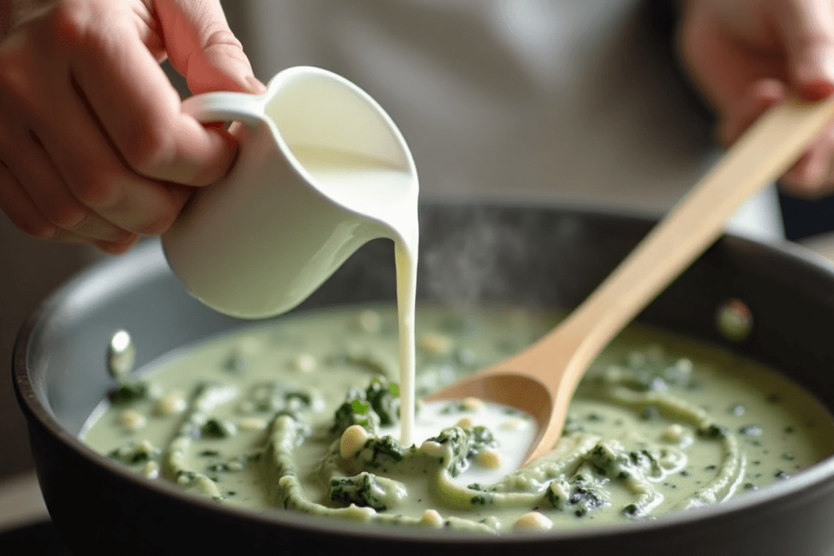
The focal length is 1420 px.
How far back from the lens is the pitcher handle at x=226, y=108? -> 463mm
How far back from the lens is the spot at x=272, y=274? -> 502mm
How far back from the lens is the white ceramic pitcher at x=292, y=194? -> 474mm
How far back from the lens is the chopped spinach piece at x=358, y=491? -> 510mm
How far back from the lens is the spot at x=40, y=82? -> 470mm
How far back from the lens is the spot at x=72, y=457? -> 458mm
